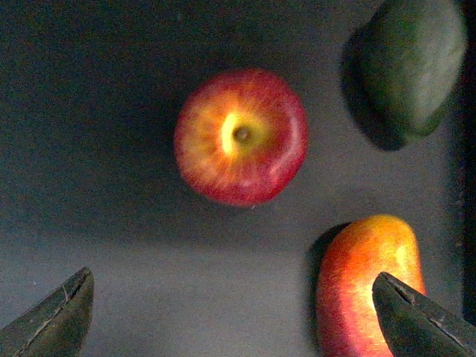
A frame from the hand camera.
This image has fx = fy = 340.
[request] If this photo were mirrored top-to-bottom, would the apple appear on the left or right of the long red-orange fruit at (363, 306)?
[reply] Left
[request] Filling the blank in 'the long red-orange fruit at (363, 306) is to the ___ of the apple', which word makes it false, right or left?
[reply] Left
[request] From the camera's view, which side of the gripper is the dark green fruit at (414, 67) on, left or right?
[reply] Right
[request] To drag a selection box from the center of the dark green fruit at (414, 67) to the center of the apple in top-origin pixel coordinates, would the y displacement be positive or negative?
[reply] Positive
